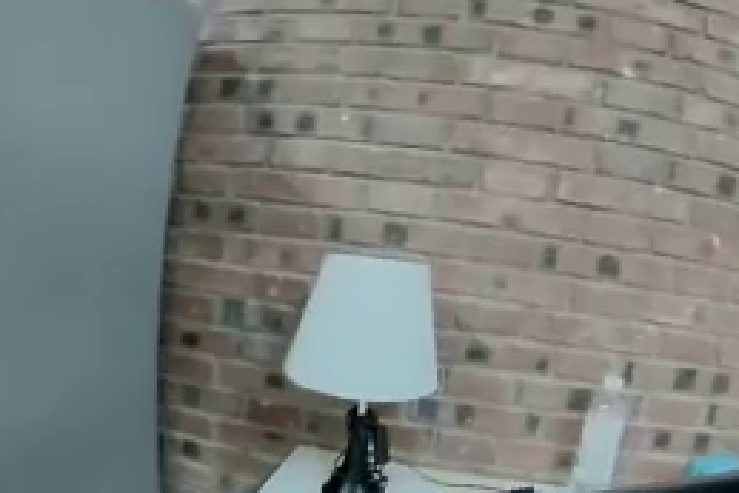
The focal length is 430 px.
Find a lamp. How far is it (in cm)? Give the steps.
Location: (366, 346)
Edge pixels: (295, 383), (435, 383)
Size in pixels = 435 - 295 = 140 px
Actual size ≈ 18.1 cm
Depth = focal length * actual size / size in pixels = 430 * 18.1 / 140 = 55.6 cm
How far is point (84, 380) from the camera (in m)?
0.521
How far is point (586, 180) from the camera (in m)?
0.676
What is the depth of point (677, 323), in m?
0.689
